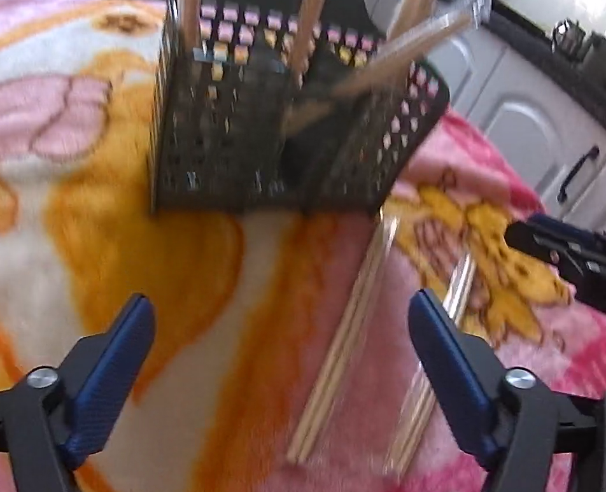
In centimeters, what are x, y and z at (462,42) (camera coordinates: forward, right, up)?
(90.3, 44.6, 53.6)

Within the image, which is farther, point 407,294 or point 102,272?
point 407,294

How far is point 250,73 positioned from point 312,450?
18.4 centimetres

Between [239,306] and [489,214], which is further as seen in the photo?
[489,214]

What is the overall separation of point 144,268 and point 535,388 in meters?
0.19

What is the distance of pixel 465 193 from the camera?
1.284ft

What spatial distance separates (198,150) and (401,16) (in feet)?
0.59

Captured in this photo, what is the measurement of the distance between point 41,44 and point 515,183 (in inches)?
23.09

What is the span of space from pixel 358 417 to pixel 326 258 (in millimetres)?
107

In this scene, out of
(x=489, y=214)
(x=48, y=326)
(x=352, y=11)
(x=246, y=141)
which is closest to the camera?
(x=48, y=326)

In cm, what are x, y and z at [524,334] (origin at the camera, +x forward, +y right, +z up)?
(27.5, 17.8, -7.5)

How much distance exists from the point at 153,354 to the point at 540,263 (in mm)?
369

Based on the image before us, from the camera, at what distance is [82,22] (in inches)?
14.78

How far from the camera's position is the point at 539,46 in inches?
24.96

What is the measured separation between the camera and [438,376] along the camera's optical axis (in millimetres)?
89

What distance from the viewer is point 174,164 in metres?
0.21

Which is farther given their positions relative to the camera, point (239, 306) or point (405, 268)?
point (405, 268)

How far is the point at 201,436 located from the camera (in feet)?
0.51

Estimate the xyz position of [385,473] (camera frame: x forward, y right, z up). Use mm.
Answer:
(171, 43, -115)

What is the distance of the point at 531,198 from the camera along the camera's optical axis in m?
0.44

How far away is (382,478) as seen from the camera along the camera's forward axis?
16.8 centimetres

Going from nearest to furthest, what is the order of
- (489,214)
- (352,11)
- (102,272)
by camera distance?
(102,272)
(352,11)
(489,214)

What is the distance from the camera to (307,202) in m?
0.28
